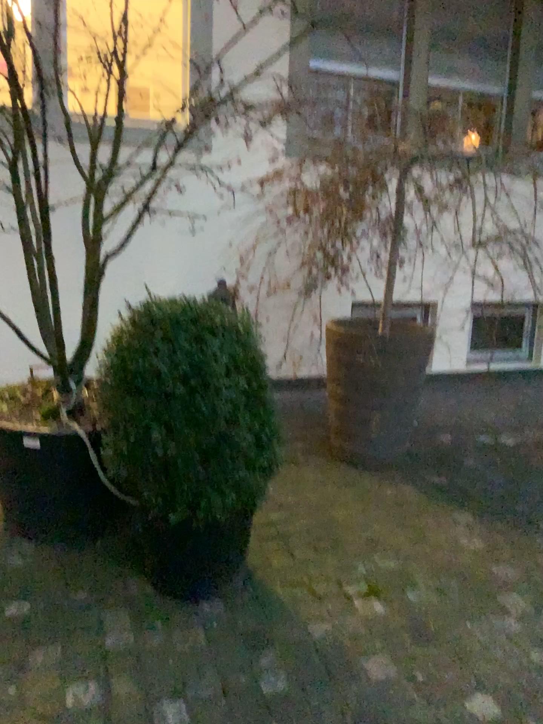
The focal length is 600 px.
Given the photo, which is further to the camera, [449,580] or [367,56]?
[367,56]

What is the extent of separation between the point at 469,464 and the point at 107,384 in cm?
196

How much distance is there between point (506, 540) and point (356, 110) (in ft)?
6.06

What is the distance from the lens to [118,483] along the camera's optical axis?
6.75 feet

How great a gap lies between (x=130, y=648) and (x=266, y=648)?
41 centimetres

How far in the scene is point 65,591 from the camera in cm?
202

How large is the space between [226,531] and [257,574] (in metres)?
0.22

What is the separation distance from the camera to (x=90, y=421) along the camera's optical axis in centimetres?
227

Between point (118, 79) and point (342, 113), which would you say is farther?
point (342, 113)

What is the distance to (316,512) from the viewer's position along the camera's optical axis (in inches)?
103

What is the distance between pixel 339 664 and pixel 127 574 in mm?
778

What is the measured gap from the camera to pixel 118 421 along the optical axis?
1898 millimetres

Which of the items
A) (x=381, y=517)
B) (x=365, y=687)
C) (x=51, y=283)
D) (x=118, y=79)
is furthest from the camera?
(x=381, y=517)

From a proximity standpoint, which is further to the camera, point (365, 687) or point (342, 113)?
point (342, 113)

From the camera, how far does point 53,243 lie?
374 centimetres

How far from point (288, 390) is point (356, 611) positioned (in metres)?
2.21

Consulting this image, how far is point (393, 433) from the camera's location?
124 inches

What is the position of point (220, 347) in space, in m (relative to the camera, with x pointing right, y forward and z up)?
(-0.15, 1.85, 0.02)

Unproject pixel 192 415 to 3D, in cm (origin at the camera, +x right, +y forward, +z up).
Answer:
(-24, 182, -19)

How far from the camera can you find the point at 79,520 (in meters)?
2.26

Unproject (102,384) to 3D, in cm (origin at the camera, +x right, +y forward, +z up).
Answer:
(-55, 196, -10)

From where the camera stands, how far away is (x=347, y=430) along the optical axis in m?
3.18

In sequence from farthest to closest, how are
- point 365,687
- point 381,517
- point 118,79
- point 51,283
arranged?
1. point 381,517
2. point 51,283
3. point 118,79
4. point 365,687
